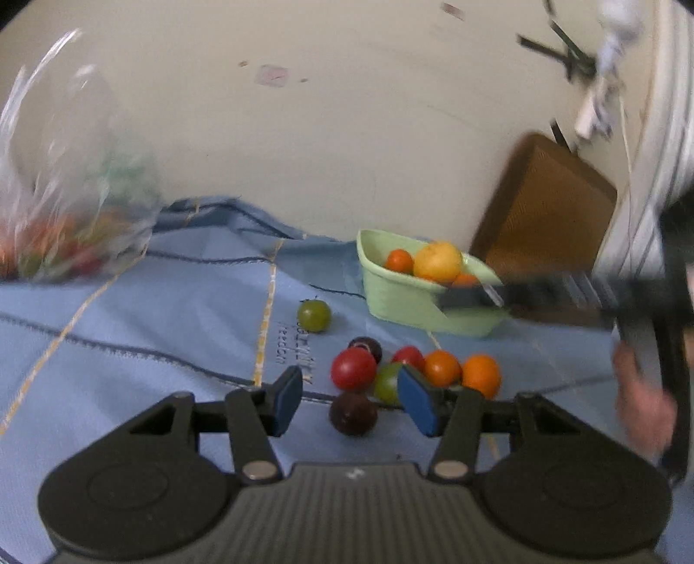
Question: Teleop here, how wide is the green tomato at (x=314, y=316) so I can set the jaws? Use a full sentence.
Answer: The true width of the green tomato at (x=314, y=316) is 2.7 centimetres.

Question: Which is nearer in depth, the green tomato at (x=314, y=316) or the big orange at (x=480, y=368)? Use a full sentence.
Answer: Of the green tomato at (x=314, y=316) and the big orange at (x=480, y=368), the one in front from the camera's view is the big orange.

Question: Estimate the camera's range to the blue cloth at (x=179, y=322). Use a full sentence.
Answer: In this image, the depth of the blue cloth at (x=179, y=322) is roughly 22.3 centimetres.

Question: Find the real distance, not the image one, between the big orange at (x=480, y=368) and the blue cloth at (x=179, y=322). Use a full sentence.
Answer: The big orange at (x=480, y=368) and the blue cloth at (x=179, y=322) are 23.0 centimetres apart.

